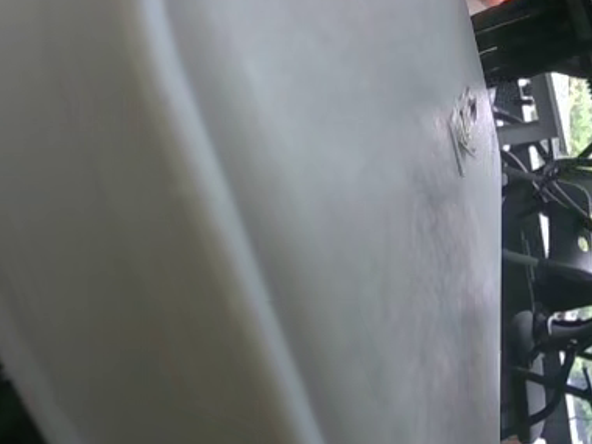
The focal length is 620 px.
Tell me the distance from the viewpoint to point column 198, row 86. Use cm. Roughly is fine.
5 centimetres
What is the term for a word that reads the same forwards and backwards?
Such a word is called a palindrome.
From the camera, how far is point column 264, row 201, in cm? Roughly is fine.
6 centimetres
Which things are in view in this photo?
In view are a broad grey surface with a pale ridge, a small cluster of thin pale pieces, dark frames and cable-like shapes, and some greenery in the background.
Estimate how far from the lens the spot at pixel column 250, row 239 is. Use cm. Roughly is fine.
6 centimetres
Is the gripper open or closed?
It cannot be determined from this photo.
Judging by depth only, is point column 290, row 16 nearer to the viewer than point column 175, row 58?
no
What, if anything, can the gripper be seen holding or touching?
No gripper can be clearly made out in the photo, so nothing can be seen held or touched by one.
